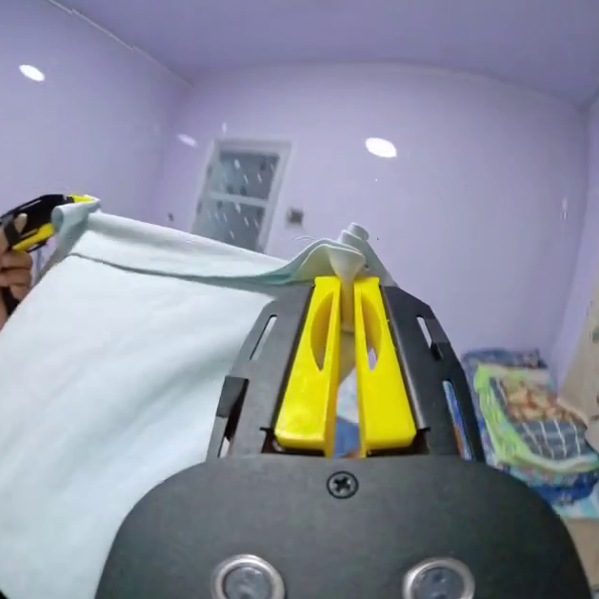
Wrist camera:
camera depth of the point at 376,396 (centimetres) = 6.8
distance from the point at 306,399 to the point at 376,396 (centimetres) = 1.9
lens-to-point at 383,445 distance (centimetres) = 5.8
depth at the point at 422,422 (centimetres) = 5.9
